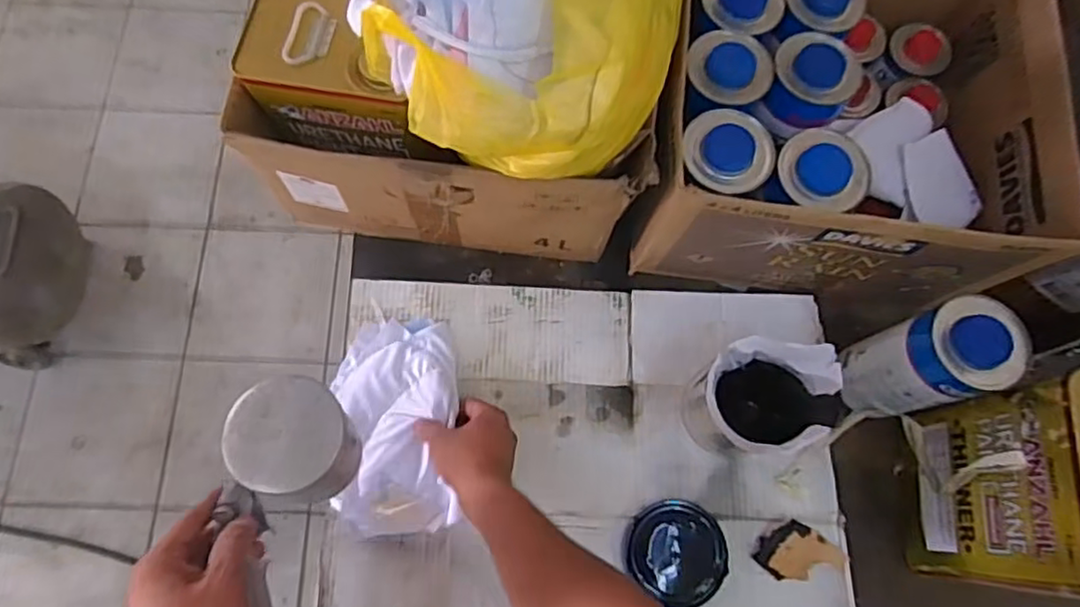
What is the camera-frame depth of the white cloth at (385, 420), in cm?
68.9
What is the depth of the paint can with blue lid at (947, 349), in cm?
65.1
